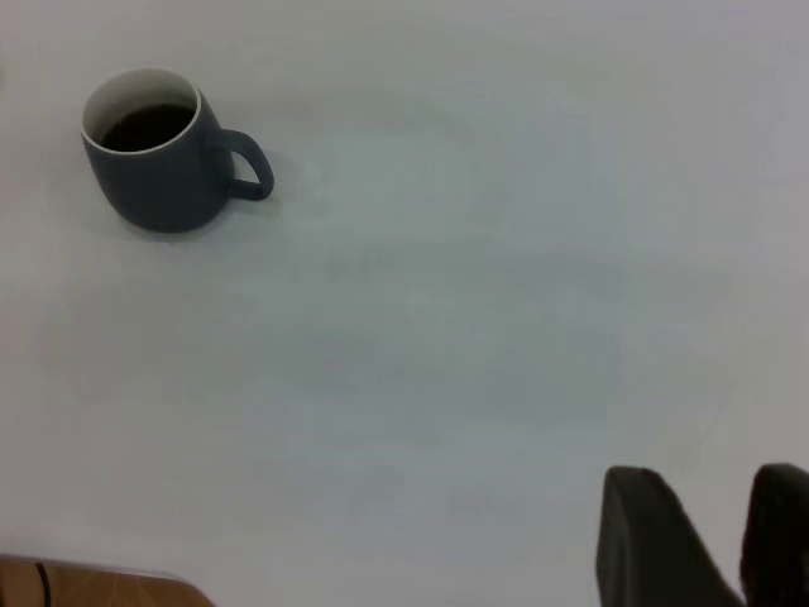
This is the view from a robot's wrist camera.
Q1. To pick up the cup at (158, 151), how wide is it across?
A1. approximately 9.7 centimeters

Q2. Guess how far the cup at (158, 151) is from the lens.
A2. approximately 50.6 centimeters

